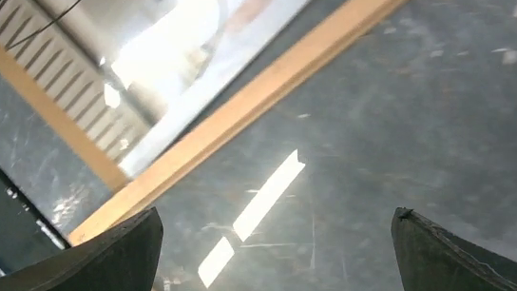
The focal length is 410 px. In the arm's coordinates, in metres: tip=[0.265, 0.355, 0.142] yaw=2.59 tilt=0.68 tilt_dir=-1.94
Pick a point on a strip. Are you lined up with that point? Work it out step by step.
Strip: pixel (300, 58)
Spot straight below the gripper: (307, 153)
Offset right in the image ≈ -0.004 m
Offset up in the image ≈ 0.061 m
Image right, in the arm's axes = (cos(yaw), sin(yaw)) = (cos(2.59), sin(2.59)) = (-0.852, 0.524)
Image up, in the arm's axes = (-sin(yaw), cos(yaw)) = (-0.524, -0.852)
Move = offset right · image right + offset up · image up = -0.004 · (-0.852, 0.524) + 0.061 · (-0.524, -0.852) = (-0.029, -0.054) m
New position = tip + move = (0.265, 0.355) + (-0.029, -0.054) = (0.236, 0.301) m
Length of the move = √((-0.029)² + (-0.054)²) = 0.061 m
Lined up (within 0.02 m)? 0.061 ≥ 0.02, so no
